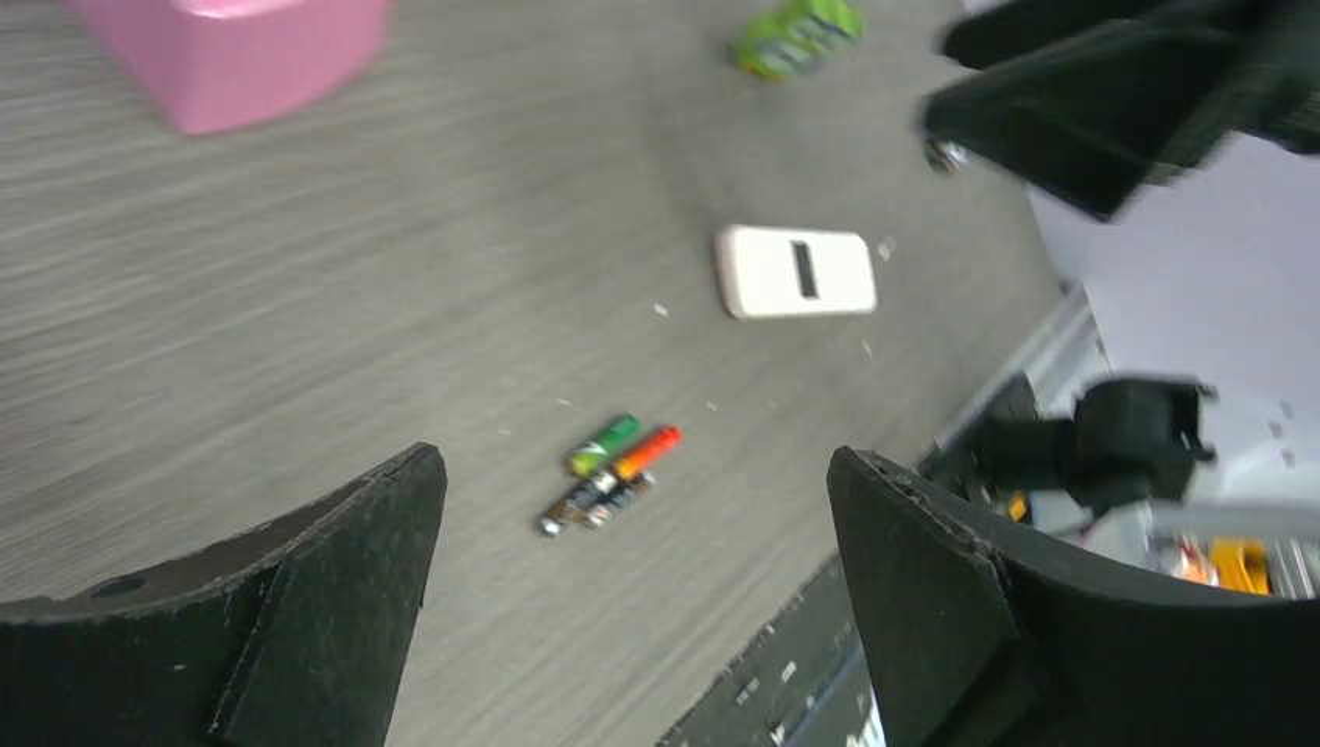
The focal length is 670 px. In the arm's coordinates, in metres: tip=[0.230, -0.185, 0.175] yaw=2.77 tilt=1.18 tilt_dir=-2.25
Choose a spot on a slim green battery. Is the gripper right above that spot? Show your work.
Slim green battery: pixel (593, 455)
Going straight down, the gripper lands at: (413, 484)
Error right in the image: about 0.084 m
Error up in the image: about 0.017 m
Image right, in the arm's axes = (cos(yaw), sin(yaw)) = (cos(2.77), sin(2.77)) = (-0.932, 0.363)
Image up, in the arm's axes = (-sin(yaw), cos(yaw)) = (-0.363, -0.932)
Move = error right * image right + error up * image up = 0.084 * (-0.932, 0.363) + 0.017 * (-0.363, -0.932) = (-0.084, 0.015) m
Target = tip + move = (0.230, -0.185) + (-0.084, 0.015) = (0.146, -0.170) m
Length of the move = sqrt((-0.084)^2 + 0.015^2) = 0.085 m
Lined up (within 0.02 m)? 0.085 >= 0.02, so no
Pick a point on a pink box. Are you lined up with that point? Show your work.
Pink box: pixel (231, 61)
Going straight down, the gripper lands at: (413, 484)
Error right in the image: about -0.084 m
Error up in the image: about 0.135 m
Image right, in the arm's axes = (cos(yaw), sin(yaw)) = (cos(2.77), sin(2.77)) = (-0.932, 0.363)
Image up, in the arm's axes = (-sin(yaw), cos(yaw)) = (-0.363, -0.932)
Move = error right * image right + error up * image up = -0.084 * (-0.932, 0.363) + 0.135 * (-0.363, -0.932) = (0.029, -0.156) m
Target = tip + move = (0.230, -0.185) + (0.029, -0.156) = (0.259, -0.341) m
Length of the move = sqrt(0.029^2 + (-0.156)^2) = 0.159 m
Lined up (within 0.02 m)? 0.159 >= 0.02, so no
